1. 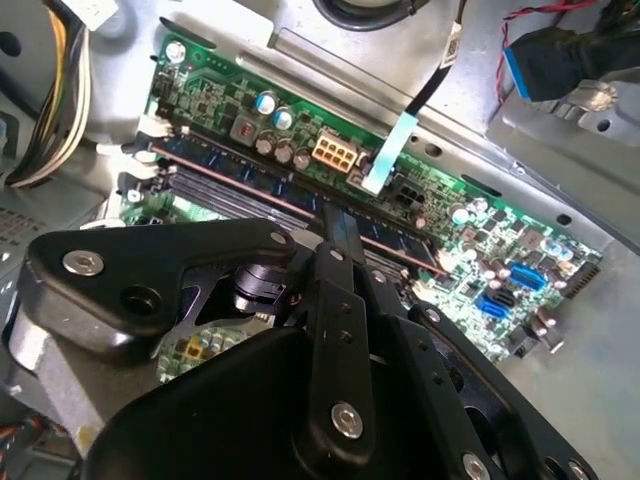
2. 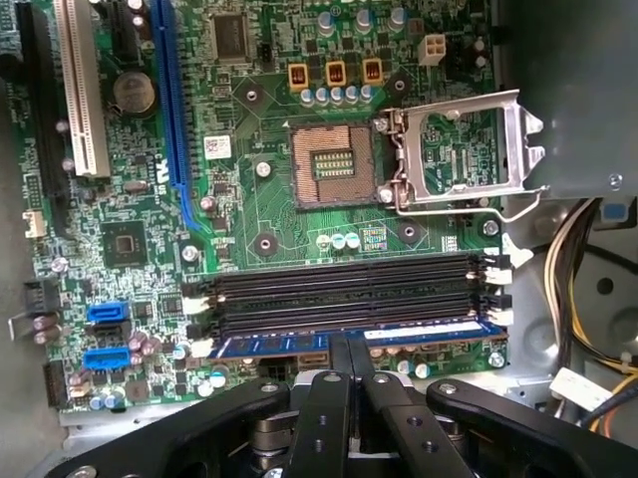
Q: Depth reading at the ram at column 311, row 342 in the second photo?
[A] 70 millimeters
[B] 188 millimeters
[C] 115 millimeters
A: [B] 188 millimeters
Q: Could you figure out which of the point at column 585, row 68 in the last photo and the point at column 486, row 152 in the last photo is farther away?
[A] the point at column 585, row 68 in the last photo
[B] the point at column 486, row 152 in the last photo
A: [B] the point at column 486, row 152 in the last photo
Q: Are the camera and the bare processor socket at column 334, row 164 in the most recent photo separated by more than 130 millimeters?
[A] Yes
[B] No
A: [A] Yes
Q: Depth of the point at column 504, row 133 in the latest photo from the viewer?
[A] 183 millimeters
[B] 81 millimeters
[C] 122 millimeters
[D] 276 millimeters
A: [A] 183 millimeters
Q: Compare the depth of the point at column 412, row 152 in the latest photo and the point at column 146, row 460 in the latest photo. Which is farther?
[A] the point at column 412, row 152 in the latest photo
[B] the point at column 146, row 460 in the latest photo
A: [A] the point at column 412, row 152 in the latest photo
